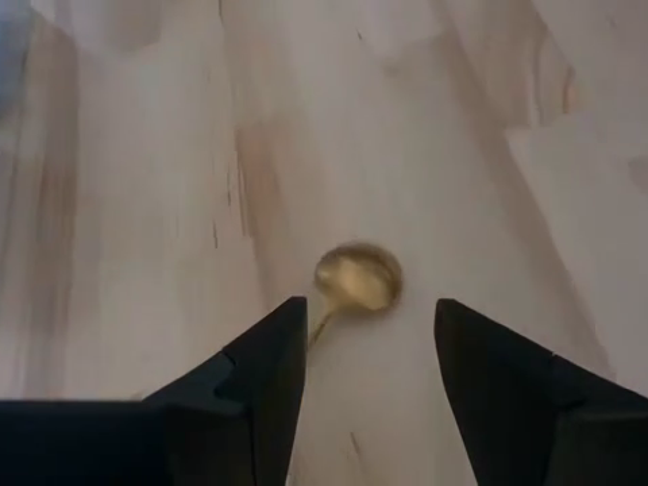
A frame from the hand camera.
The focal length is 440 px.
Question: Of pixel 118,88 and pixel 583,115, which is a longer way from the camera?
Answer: Pixel 118,88

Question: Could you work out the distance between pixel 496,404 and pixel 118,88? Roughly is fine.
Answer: 13 in

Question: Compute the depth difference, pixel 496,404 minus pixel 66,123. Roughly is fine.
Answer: -9 in

